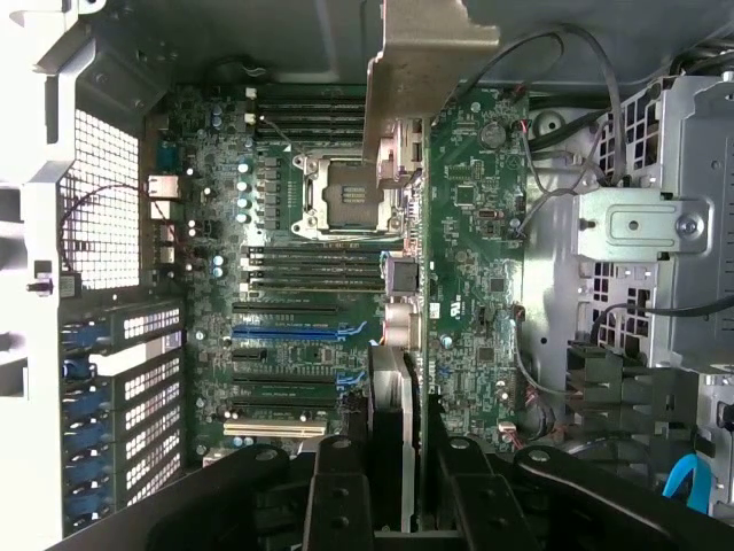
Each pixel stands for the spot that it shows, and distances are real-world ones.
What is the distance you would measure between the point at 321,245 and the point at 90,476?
22.6 centimetres

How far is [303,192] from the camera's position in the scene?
0.372 meters

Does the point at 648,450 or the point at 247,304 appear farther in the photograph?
the point at 247,304

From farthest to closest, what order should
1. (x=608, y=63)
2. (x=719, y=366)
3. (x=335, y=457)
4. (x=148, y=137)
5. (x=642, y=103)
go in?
(x=148, y=137) → (x=642, y=103) → (x=608, y=63) → (x=719, y=366) → (x=335, y=457)

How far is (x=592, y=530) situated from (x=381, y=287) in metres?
0.293

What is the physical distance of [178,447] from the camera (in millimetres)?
374

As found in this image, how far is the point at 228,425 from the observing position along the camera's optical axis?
0.375m

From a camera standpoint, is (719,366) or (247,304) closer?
(719,366)

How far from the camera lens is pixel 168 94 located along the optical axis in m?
0.370

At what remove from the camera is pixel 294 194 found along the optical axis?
37.7 centimetres

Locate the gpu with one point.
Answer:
(421, 277)

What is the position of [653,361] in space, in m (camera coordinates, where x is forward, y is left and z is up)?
(0.303, -0.194, -0.054)

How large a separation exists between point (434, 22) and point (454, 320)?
308 mm

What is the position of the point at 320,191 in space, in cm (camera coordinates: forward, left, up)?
(37.2, 3.7, 7.4)

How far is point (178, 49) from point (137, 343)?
8.23 inches

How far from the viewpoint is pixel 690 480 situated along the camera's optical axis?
0.287 meters

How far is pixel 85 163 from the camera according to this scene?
0.919 ft

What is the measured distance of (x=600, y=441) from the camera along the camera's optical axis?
30.7 cm
